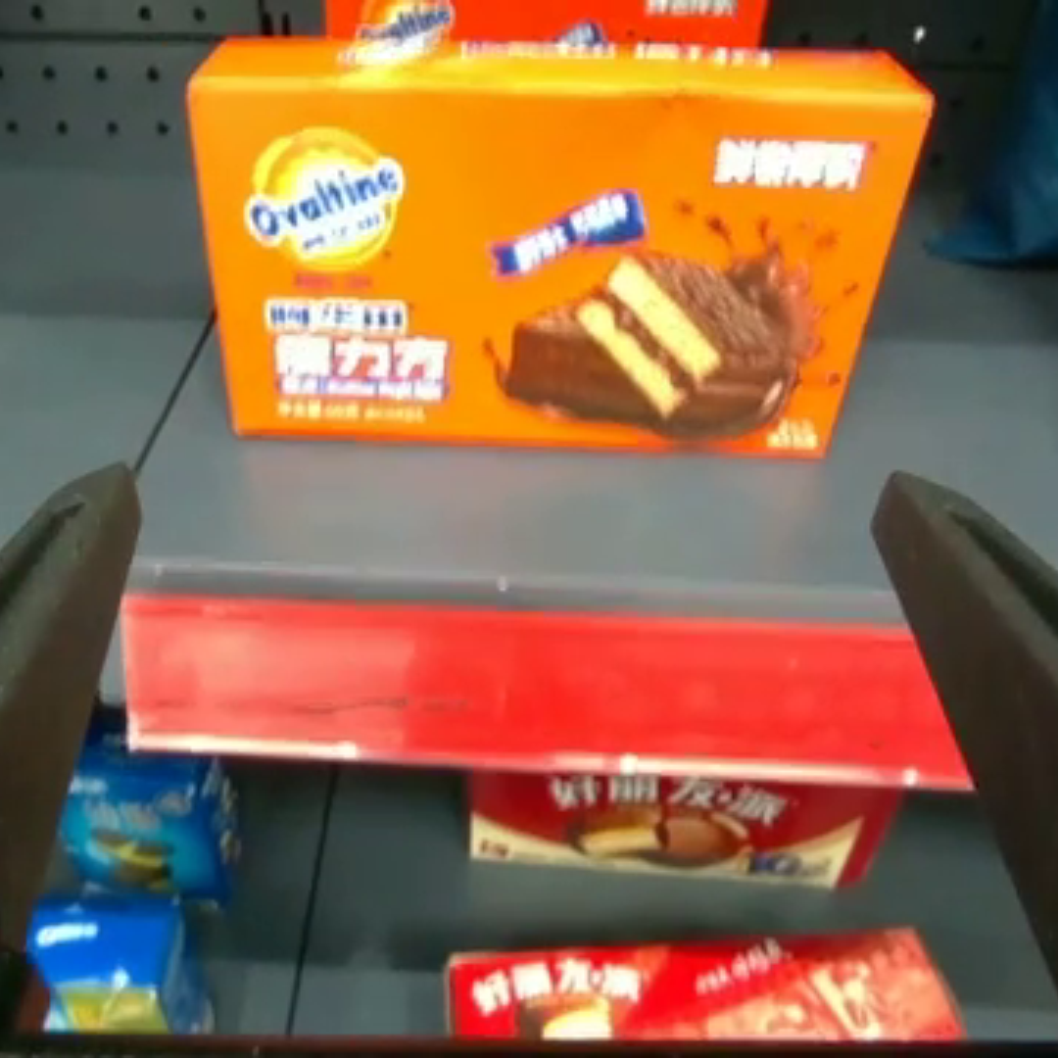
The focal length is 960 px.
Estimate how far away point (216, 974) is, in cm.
64.4
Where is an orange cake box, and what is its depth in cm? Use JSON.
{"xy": [551, 236], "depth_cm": 29.5}
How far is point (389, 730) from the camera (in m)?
0.287
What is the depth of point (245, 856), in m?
0.704
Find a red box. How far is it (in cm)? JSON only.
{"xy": [774, 833], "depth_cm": 66.1}
